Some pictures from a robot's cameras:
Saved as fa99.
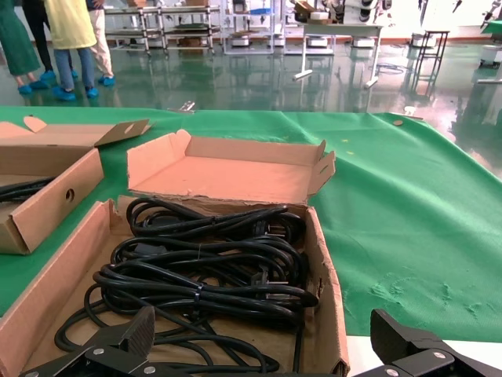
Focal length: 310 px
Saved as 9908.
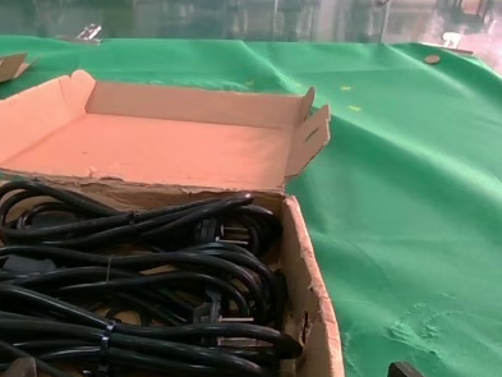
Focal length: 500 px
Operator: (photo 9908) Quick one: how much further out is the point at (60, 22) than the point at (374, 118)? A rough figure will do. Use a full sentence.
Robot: Behind the point at (374, 118), at a greater camera distance, sits the point at (60, 22), by 2.4 metres.
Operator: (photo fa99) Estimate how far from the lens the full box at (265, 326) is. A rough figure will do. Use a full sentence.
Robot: The range from the camera to the full box at (265, 326) is 0.3 metres.
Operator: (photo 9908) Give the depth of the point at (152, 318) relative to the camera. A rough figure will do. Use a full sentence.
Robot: The distance between the lens and the point at (152, 318) is 0.3 metres.
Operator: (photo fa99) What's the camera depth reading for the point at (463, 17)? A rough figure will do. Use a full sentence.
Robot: The scene depth at the point at (463, 17) is 4.2 metres.
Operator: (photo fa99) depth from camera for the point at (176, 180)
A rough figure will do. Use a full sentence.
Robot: The point at (176, 180) is at a depth of 0.4 metres.
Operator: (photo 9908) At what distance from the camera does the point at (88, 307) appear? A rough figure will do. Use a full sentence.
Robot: The camera sees the point at (88, 307) at a depth of 0.3 metres.
